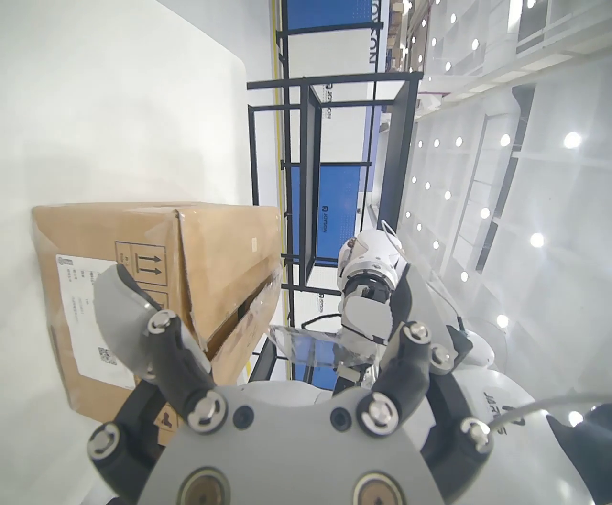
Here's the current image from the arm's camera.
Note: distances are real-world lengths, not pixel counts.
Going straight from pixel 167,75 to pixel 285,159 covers 9.7 ft.
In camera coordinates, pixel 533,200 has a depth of 10.4 ft.
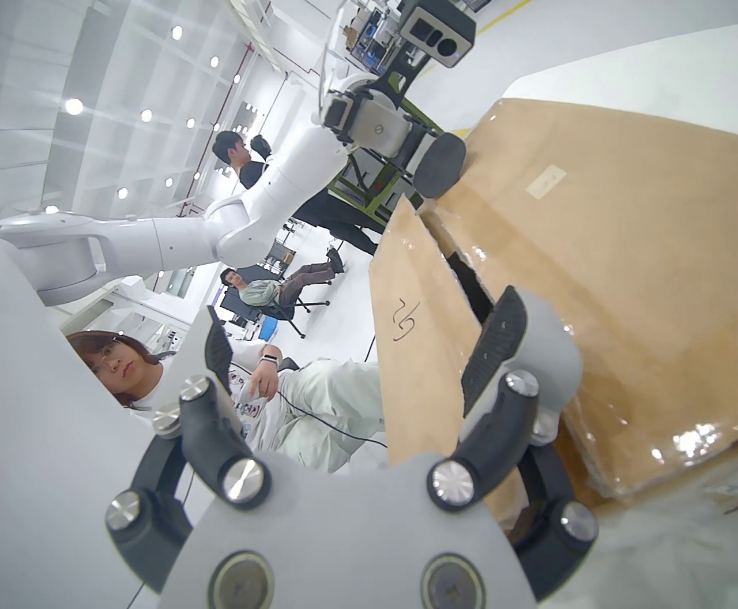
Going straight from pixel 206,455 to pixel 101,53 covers 17.3 ft.
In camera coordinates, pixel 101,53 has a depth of 10.1 ft.
